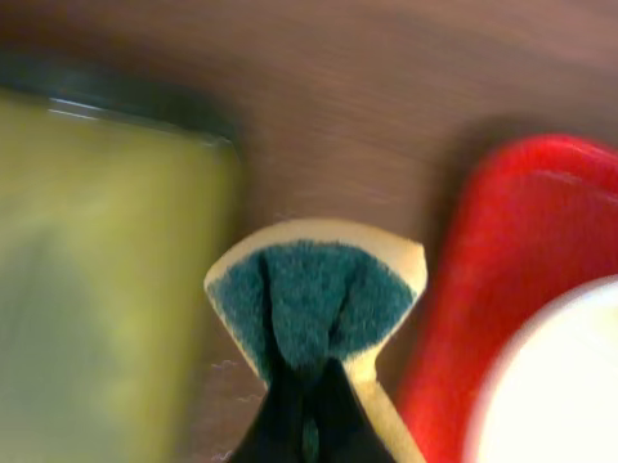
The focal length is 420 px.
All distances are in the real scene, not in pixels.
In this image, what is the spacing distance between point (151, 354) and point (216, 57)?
148 millimetres

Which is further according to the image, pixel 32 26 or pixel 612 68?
pixel 612 68

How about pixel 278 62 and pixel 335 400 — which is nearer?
pixel 335 400

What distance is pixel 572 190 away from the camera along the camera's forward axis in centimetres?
21.9

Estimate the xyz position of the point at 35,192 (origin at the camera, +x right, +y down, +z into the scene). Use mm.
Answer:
(-126, -18, 192)

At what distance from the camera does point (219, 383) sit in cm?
19.5

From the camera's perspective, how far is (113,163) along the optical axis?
7.75 inches

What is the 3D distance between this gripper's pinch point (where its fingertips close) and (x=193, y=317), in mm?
112

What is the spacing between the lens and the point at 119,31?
0.687ft

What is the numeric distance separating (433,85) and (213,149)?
12.0cm

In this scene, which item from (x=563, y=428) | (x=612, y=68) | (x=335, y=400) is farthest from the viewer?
(x=612, y=68)

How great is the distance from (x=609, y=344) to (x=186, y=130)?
0.788 ft

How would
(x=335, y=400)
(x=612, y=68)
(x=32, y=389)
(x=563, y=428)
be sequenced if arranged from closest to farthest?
(x=335, y=400), (x=32, y=389), (x=563, y=428), (x=612, y=68)

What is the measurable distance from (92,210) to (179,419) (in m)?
0.104

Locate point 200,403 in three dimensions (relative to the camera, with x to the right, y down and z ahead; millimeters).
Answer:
(-50, 79, 193)

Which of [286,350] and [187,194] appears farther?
[187,194]

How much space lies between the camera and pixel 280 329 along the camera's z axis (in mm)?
92

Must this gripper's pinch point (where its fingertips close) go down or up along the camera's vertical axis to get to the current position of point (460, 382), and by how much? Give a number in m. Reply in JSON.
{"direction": "down", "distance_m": 0.040}

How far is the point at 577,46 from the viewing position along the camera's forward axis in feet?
0.762

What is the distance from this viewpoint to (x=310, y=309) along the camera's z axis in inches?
3.66

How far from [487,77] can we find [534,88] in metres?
0.028

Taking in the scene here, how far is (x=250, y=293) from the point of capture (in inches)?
3.68

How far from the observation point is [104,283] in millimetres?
191

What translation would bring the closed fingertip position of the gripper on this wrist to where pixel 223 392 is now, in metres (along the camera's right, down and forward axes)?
(-0.041, 0.041, 0.099)

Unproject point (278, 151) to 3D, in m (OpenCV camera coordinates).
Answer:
(-0.015, -0.040, 0.210)

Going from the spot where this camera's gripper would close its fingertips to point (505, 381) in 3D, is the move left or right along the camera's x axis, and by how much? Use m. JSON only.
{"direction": "right", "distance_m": 0.097}
